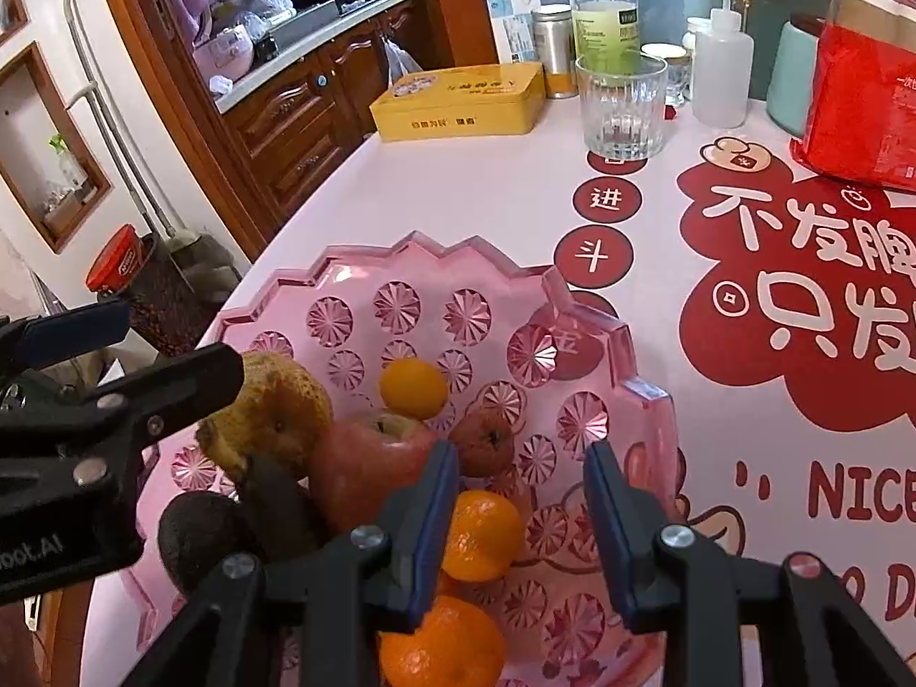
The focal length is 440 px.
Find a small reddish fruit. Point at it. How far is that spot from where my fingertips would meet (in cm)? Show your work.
Where the fingertips would meet: at (523, 459), depth ≈ 12.9 cm
Small reddish fruit: at (483, 442), depth ≈ 18.9 cm
Ahead = object depth - fingertip depth = 18.9 - 12.9 = 6.0 cm
Right of the fingertips ≈ -1.7 cm
Down from the fingertips ≈ 0.9 cm
Straight-line distance = √(ahead² + right² + down²) = √(6.0² + (-1.7)² + 0.9²) = 6.3 cm
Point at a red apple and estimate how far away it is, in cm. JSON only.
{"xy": [368, 470], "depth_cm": 16.3}
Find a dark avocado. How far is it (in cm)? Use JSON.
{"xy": [196, 534], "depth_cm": 13.5}
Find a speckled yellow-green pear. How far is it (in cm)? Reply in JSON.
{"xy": [268, 412], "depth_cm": 17.1}
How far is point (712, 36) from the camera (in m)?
0.327
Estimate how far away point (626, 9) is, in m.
0.346
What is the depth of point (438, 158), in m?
0.415
